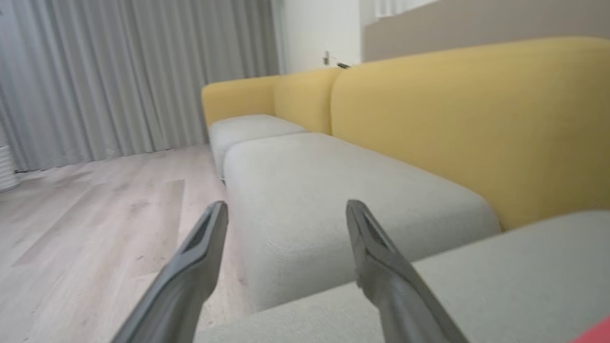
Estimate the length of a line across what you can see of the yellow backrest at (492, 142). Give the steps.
True size ~ 46.6 cm
Endpoints: (482, 47), (502, 225)
Size in the image = sqrt((502 - 482)**2 + (225 - 47)**2) = 179 px
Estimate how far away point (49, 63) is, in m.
2.903
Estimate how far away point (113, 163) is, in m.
3.016
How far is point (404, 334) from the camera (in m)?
0.065
